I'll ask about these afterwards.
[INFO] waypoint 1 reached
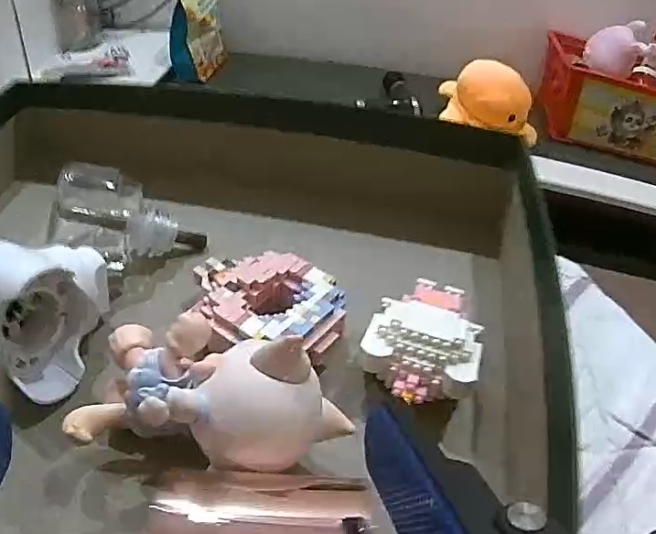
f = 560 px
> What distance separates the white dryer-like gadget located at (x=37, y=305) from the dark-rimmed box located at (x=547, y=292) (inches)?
7.0 in.
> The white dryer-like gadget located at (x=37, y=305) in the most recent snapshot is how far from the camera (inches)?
7.0 in.
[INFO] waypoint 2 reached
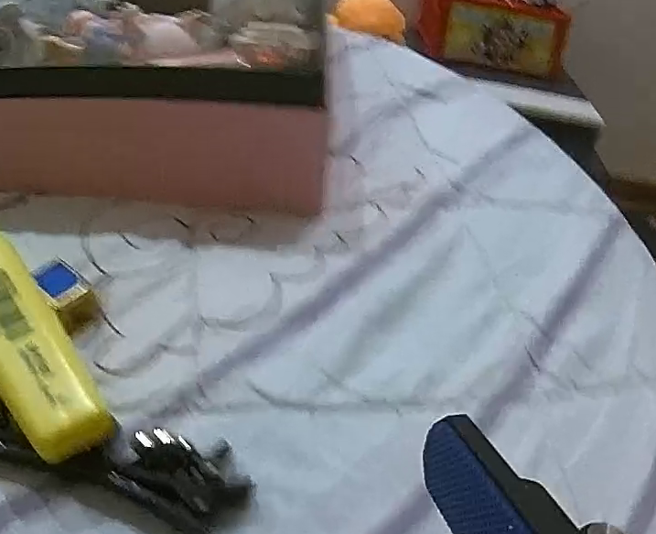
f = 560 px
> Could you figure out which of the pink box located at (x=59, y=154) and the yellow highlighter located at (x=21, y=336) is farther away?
The pink box.
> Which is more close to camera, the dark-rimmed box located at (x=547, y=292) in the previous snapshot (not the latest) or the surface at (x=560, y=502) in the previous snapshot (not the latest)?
The surface at (x=560, y=502) in the previous snapshot (not the latest).
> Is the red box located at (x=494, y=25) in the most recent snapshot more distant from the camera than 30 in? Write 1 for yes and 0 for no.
1
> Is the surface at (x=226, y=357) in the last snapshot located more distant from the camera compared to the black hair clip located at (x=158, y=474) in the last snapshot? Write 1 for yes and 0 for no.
1
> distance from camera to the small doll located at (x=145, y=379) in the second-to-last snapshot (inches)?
6.4 in.
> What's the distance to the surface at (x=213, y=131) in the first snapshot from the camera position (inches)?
10.7 in.
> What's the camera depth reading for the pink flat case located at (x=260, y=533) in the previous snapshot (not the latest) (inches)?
4.7 in.
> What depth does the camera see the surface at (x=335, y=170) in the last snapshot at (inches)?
9.5 in.
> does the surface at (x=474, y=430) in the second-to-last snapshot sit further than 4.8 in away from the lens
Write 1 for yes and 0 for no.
1
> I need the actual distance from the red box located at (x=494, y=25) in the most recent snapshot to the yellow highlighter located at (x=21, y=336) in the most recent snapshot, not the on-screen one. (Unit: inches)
46.9 in.
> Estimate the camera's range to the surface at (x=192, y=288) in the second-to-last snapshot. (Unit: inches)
9.4 in.
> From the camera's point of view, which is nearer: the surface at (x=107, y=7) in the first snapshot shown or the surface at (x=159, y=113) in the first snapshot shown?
The surface at (x=159, y=113) in the first snapshot shown.
